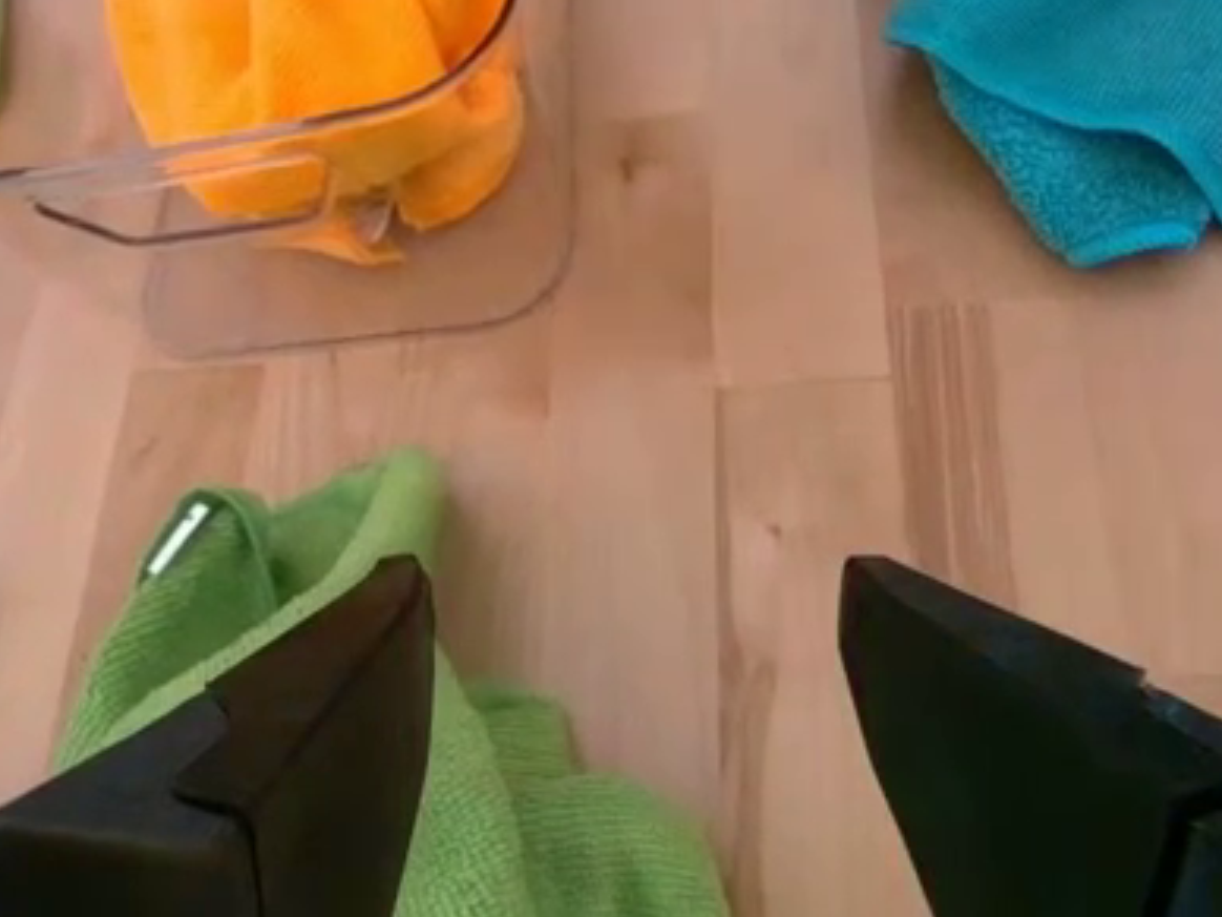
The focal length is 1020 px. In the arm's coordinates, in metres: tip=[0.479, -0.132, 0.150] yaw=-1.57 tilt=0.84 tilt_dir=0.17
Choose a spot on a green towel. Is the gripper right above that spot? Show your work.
Green towel: pixel (467, 849)
Spot straight below the gripper: (706, 807)
Error right in the image: about -0.037 m
Error up in the image: about -0.015 m
Image right, in the arm's axes = (cos(yaw), sin(yaw)) = (cos(-1.57), sin(-1.57)) = (0.001, -1.000)
Image up, in the arm's axes = (-sin(yaw), cos(yaw)) = (1.000, 0.001)
Move = error right * image right + error up * image up = -0.037 * (0.001, -1.000) + (-0.015) * (1.000, 0.001) = (-0.015, 0.037) m
Target = tip + move = (0.479, -0.132) + (-0.015, 0.037) = (0.464, -0.095) m
Length of the move = sqrt((-0.015)^2 + 0.037^2) = 0.040 m
Lined up (within 0.02 m)? 0.040 >= 0.02, so no
